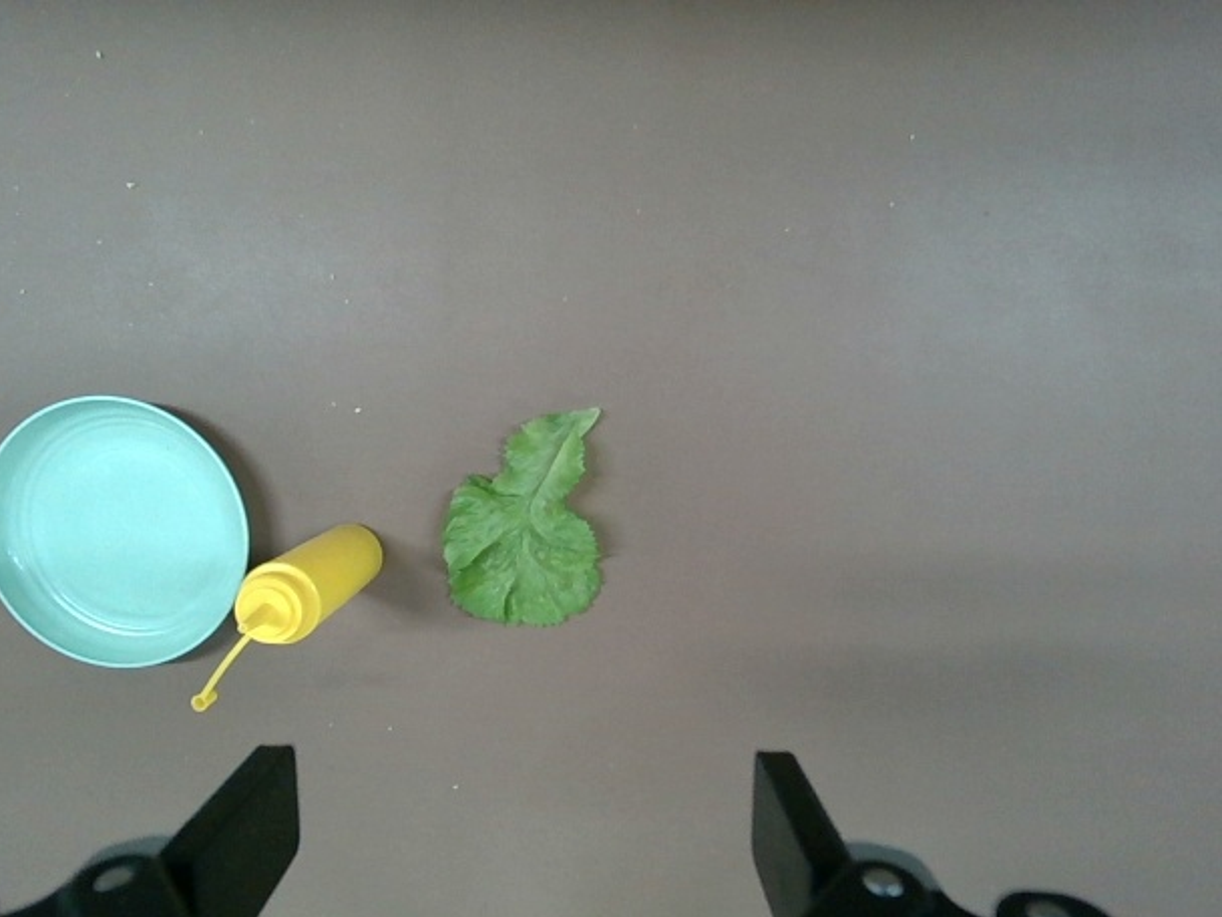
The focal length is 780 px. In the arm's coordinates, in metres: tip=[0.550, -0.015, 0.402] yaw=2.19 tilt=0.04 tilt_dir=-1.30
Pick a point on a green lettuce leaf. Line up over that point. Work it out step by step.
Green lettuce leaf: at (523, 558)
Where the gripper would land: (586, 512)
Offset right in the image ≈ -0.045 m
Offset up in the image ≈ -0.031 m
Image right, in the arm's axes = (cos(yaw), sin(yaw)) = (cos(2.19), sin(2.19)) = (-0.580, 0.814)
Image up, in the arm's axes = (-sin(yaw), cos(yaw)) = (-0.814, -0.580)
Move = offset right × image right + offset up × image up = -0.045 × (-0.580, 0.814) + (-0.031) × (-0.814, -0.580) = (0.051, -0.019) m
Target = tip + move = (0.550, -0.015) + (0.051, -0.019) = (0.601, -0.034) m
Length of the move = √(0.051² + (-0.019)²) = 0.054 m
Already lined up (within 0.02 m)? 0.054 ≥ 0.02, so no
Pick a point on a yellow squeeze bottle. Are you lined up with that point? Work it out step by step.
Yellow squeeze bottle: at (294, 592)
Where the gripper would land: (586, 512)
Offset right in the image ≈ -0.157 m
Offset up in the image ≈ -0.023 m
Image right, in the arm's axes = (cos(yaw), sin(yaw)) = (cos(2.19), sin(2.19)) = (-0.580, 0.814)
Image up, in the arm's axes = (-sin(yaw), cos(yaw)) = (-0.814, -0.580)
Move = offset right × image right + offset up × image up = -0.157 × (-0.580, 0.814) + (-0.023) × (-0.814, -0.580) = (0.110, -0.114) m
Target = tip + move = (0.550, -0.015) + (0.110, -0.114) = (0.660, -0.129) m
Length of the move = √(0.110² + (-0.114)²) = 0.158 m
Lined up (within 0.02 m)? 0.158 ≥ 0.02, so no
